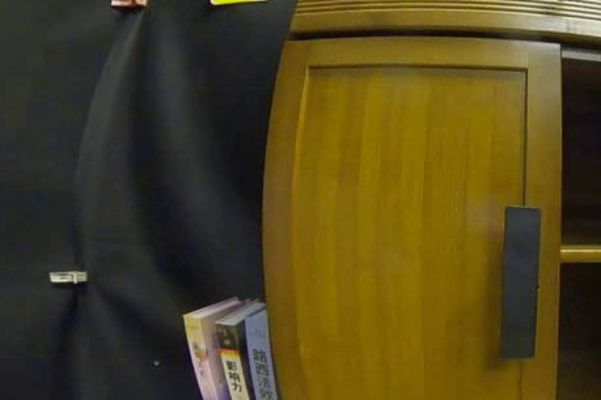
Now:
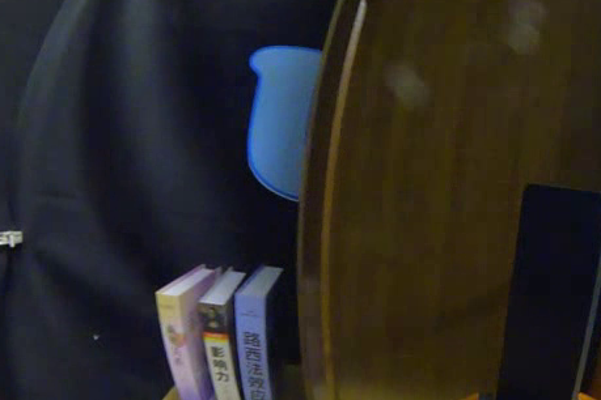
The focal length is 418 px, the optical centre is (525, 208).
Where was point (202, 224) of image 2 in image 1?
[244, 263]
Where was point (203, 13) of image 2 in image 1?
[224, 78]
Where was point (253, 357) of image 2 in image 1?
[262, 372]
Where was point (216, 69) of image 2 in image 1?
[238, 127]
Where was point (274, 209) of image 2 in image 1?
hidden
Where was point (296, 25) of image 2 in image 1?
hidden
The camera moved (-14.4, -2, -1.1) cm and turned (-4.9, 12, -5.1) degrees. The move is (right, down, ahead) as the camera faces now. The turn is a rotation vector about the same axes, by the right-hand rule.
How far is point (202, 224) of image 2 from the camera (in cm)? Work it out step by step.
Match in image 1: (244, 263)
Lens distortion: too large to triangulate
Depth by eye ≈ 59.2 cm
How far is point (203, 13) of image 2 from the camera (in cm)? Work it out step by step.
Match in image 1: (224, 78)
Lens distortion: too large to triangulate
Depth by eye ≈ 52.9 cm
